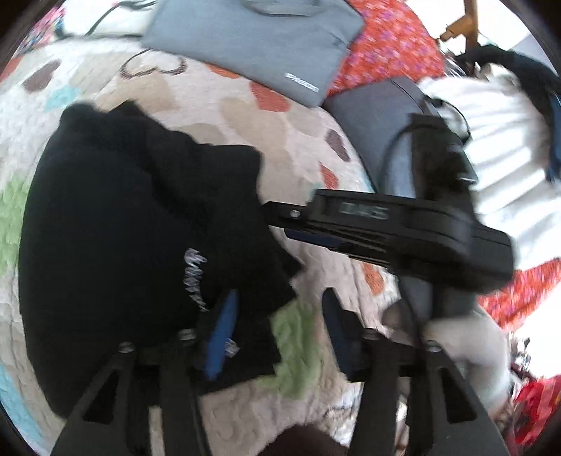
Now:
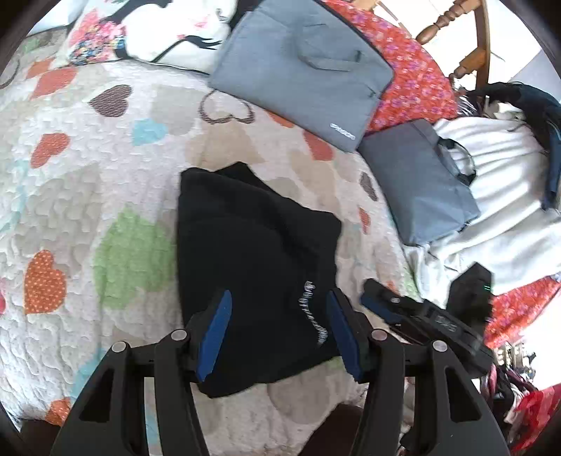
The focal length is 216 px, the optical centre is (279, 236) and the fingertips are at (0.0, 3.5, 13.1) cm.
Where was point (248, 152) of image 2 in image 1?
[161, 99]
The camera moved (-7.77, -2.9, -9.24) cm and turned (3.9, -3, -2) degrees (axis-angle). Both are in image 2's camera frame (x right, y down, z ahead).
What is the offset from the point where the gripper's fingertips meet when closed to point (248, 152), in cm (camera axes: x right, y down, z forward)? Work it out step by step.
Match in image 1: (161, 99)
Lens distortion: too large to triangulate
Depth by eye ≈ 30.3 cm
Right of the camera ≈ -4.6 cm
Down from the camera ≈ -12.5 cm
From the fingertips = (right, down, depth) - fingertips = (-4.6, -12.5, 30.3) - (0.0, 3.5, 13.1) = (-4.6, -16.0, 17.2) cm
Would closing now pinch that exact spot? no
